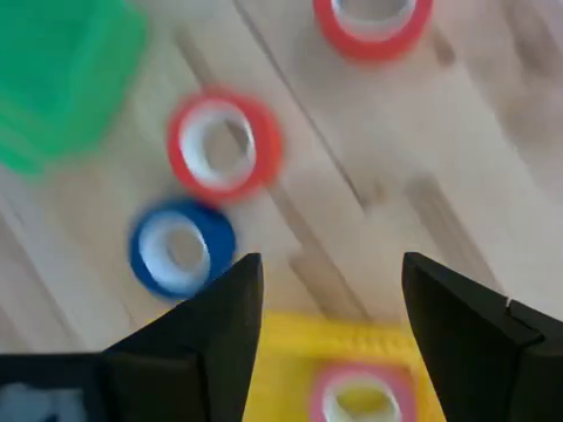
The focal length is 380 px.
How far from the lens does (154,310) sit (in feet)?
0.87

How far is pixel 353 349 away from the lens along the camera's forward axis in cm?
22.0

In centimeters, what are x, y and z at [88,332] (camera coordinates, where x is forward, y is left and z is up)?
(27.9, 13.7, -8.7)

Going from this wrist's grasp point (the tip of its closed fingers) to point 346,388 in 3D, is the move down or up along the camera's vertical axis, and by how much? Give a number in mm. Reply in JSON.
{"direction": "down", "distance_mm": 91}

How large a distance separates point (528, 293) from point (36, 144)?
1.001 feet

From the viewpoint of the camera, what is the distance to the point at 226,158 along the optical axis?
0.782 feet

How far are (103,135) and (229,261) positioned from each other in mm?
119

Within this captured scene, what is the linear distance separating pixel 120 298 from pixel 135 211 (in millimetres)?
63

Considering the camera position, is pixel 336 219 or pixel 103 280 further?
pixel 103 280

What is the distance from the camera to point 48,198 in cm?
27.4

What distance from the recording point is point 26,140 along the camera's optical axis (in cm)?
24.1

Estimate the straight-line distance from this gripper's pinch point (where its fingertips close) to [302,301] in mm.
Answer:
135

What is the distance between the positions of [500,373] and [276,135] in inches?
7.06

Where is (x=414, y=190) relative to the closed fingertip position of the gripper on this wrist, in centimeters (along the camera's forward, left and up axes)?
(10.5, -5.9, 3.1)

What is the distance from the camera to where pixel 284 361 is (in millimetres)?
241

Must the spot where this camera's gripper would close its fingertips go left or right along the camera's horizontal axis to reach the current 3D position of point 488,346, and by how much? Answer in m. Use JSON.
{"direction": "right", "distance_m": 0.019}

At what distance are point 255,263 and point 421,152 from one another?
149mm

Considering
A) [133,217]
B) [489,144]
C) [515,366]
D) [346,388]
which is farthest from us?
[133,217]

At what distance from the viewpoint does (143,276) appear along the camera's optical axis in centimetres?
23.2

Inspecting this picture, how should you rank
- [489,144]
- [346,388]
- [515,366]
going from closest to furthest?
1. [515,366]
2. [489,144]
3. [346,388]

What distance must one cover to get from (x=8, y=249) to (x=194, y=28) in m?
0.21

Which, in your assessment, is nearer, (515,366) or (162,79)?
(515,366)

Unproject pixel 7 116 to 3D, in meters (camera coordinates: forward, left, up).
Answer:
(0.255, 0.176, 0.061)

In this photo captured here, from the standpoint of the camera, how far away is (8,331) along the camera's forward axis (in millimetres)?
296

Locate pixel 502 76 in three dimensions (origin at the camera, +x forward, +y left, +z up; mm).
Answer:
(195, -118, 72)

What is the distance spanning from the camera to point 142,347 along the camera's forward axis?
0.192ft

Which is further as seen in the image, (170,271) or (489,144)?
(170,271)
